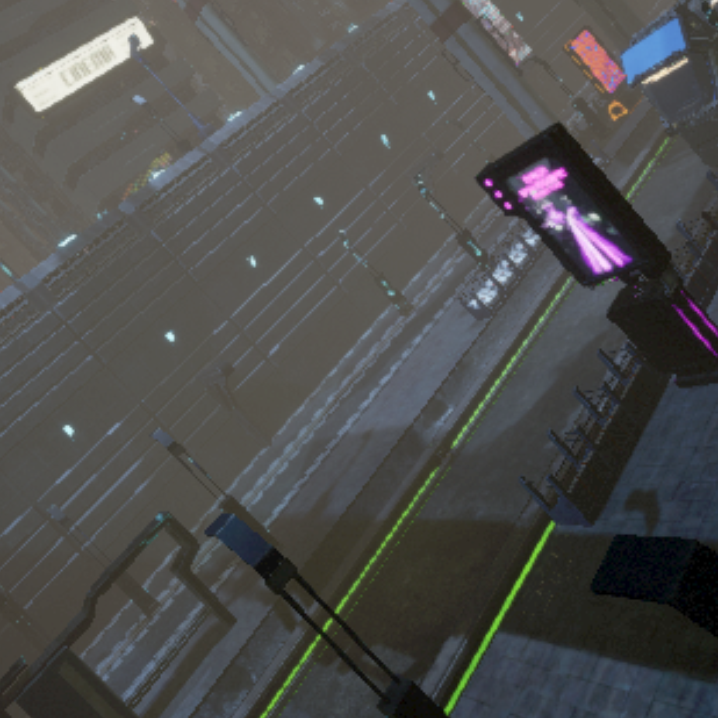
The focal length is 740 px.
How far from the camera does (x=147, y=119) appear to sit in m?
51.7

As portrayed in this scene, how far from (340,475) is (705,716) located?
1775 centimetres

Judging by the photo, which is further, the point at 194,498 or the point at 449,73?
the point at 449,73

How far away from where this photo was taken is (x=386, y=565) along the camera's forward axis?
22.3 metres

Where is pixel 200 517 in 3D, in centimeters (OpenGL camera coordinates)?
(-745, -705, -3738)

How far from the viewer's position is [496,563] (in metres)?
16.9

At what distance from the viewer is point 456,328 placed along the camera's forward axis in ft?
99.6

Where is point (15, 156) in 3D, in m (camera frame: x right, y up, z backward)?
(-23.76, 14.13, -50.05)

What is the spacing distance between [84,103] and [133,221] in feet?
55.4

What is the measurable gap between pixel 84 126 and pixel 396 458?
3559cm

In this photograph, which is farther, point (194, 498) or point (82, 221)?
point (82, 221)

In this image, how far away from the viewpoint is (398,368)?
32.1 metres

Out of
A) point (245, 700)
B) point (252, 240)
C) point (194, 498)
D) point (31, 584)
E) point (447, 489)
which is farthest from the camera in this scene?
point (252, 240)

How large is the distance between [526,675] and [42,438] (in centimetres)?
2716

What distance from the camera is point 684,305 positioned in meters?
14.4

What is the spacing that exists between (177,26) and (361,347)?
148ft

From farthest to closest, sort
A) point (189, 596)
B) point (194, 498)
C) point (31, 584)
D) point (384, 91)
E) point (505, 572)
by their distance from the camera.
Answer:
point (384, 91) > point (194, 498) > point (31, 584) > point (189, 596) > point (505, 572)

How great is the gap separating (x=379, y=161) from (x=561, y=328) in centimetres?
2298

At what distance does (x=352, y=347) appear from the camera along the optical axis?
42.0m

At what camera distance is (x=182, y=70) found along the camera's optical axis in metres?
52.0

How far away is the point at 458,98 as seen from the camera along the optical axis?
1904 inches

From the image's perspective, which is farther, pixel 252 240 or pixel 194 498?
pixel 252 240

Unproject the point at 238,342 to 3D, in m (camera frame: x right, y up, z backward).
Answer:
(-6.21, 1.12, -38.93)
